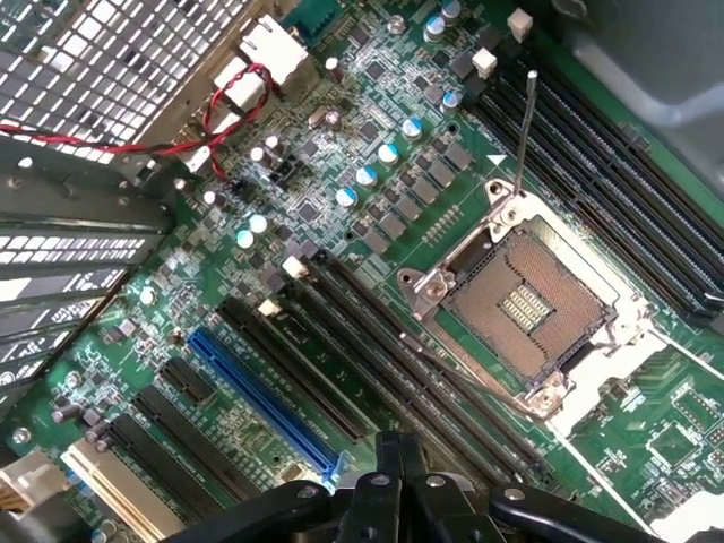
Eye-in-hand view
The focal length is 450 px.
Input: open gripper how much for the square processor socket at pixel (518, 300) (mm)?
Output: Roughly 59 millimeters.
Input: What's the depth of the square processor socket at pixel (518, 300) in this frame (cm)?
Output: Roughly 20.1 centimeters.
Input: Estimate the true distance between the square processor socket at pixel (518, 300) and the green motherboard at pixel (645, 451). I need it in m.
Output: Roughly 0.091 meters.
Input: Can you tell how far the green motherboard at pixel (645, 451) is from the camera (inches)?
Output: Roughly 7.9 inches.
